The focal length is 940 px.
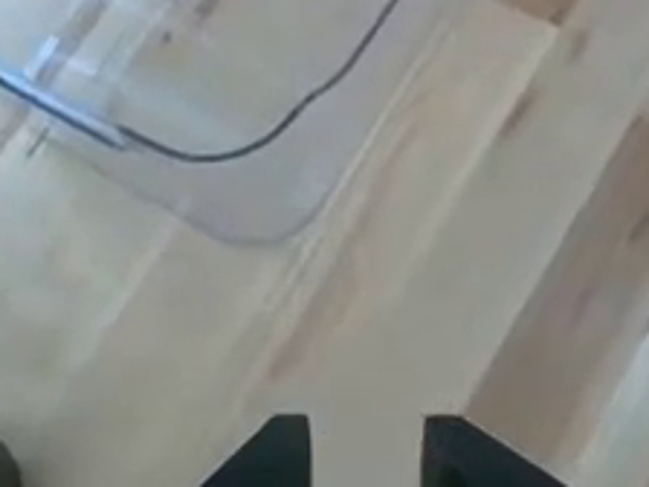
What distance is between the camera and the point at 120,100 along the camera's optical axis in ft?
1.338

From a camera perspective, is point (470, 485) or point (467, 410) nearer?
point (470, 485)

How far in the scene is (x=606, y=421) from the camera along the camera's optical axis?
1.131 ft

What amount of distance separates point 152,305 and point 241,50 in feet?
0.391

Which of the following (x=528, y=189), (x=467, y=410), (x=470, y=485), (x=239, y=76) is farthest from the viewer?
(x=239, y=76)

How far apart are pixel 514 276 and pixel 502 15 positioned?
11.6cm

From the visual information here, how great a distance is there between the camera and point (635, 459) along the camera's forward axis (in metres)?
0.339

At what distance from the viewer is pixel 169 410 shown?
1.179ft

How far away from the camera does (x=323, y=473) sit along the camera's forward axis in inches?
13.64

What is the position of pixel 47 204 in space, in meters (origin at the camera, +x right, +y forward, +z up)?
(-0.117, 0.394, 0.016)

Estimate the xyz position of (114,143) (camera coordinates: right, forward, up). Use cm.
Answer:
(-9.0, 40.0, 4.2)

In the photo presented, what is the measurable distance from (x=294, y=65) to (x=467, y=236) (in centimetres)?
10.6

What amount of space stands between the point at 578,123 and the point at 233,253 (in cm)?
14.9

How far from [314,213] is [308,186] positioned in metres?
0.012

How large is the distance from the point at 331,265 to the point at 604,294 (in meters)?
0.105

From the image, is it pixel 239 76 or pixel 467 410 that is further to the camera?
pixel 239 76

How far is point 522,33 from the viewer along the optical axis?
403mm

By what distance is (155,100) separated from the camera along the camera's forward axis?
40.7 cm

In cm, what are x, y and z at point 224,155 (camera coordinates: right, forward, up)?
(-4.2, 39.5, 3.7)

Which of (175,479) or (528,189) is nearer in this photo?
(175,479)

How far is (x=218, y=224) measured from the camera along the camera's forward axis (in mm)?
384

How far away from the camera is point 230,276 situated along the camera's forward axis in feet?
1.234

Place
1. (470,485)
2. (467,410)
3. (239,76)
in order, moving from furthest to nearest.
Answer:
(239,76), (467,410), (470,485)
